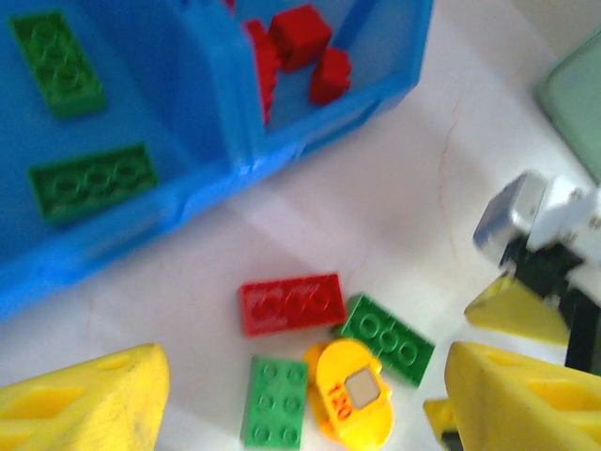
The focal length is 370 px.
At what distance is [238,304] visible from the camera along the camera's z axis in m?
0.238

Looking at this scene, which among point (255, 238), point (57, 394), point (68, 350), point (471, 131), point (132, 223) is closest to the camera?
point (57, 394)

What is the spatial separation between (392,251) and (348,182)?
6.3cm

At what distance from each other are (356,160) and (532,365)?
242 mm

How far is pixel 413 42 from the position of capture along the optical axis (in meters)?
0.248

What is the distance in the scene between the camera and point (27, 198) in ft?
0.706

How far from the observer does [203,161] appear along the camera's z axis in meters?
0.232

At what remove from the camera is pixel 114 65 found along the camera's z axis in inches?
10.08

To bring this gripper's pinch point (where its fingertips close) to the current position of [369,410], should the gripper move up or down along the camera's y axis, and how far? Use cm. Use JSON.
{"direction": "down", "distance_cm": 7.2}

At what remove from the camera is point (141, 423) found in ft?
0.264

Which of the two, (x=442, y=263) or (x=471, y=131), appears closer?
(x=442, y=263)

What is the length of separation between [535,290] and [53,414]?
0.520 ft

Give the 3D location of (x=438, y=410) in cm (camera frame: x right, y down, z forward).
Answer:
(6.8, 9.2, 18.3)

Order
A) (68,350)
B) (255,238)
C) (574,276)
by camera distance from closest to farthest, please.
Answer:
(574,276) < (68,350) < (255,238)

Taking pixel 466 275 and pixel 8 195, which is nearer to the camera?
pixel 8 195

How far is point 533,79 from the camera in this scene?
414 millimetres

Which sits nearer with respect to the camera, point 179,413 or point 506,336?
point 179,413

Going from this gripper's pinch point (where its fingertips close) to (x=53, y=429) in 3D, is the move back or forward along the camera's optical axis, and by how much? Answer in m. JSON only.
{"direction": "back", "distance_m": 0.037}

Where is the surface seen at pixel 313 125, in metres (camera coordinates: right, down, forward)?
(0.008, -0.062, 0.232)

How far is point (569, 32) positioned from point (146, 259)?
0.570 metres

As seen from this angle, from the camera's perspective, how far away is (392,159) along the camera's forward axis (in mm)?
315

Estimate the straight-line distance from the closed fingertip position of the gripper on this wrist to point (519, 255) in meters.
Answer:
0.096

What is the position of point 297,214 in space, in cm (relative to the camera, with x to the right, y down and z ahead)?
(-0.3, -0.7, 27.1)

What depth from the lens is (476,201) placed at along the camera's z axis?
330 mm

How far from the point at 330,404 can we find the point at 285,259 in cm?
9.6

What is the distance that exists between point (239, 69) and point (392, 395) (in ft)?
0.738

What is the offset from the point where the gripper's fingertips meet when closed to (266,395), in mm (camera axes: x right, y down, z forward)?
(-20, 57, 105)
